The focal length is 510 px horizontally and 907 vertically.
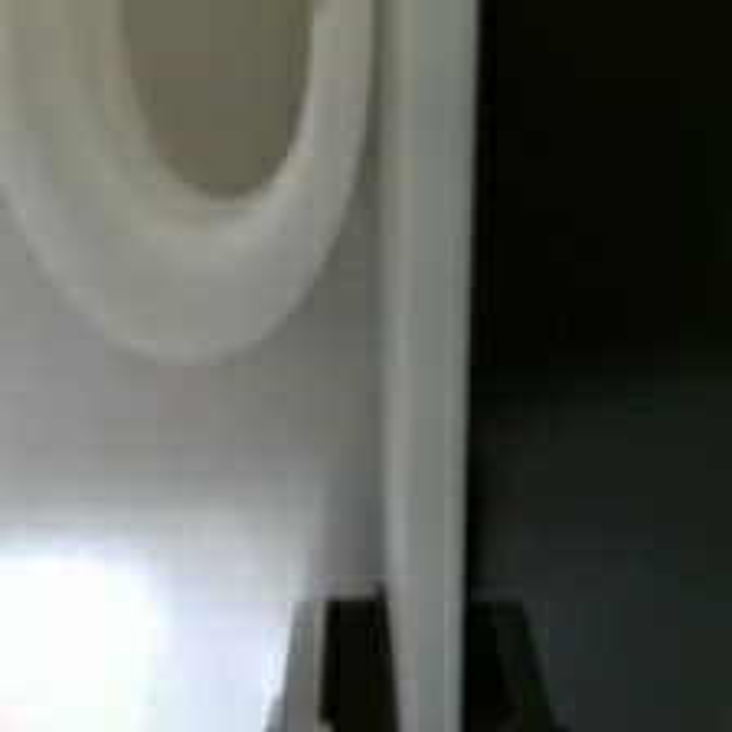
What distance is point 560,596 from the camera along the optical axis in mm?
113

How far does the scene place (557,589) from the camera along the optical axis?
112 mm

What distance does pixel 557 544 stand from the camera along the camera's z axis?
0.361ft
